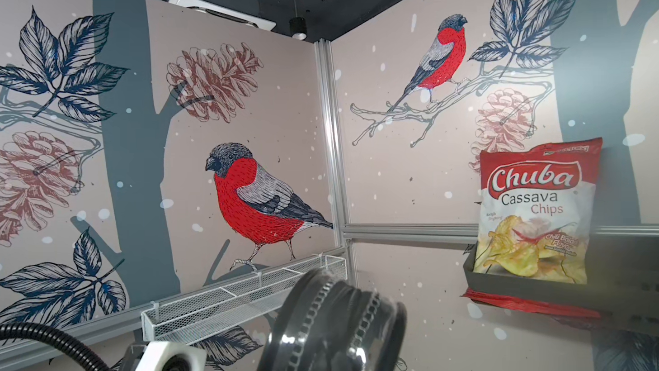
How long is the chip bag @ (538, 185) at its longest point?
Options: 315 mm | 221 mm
221 mm
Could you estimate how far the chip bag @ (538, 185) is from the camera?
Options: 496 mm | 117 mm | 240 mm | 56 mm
496 mm
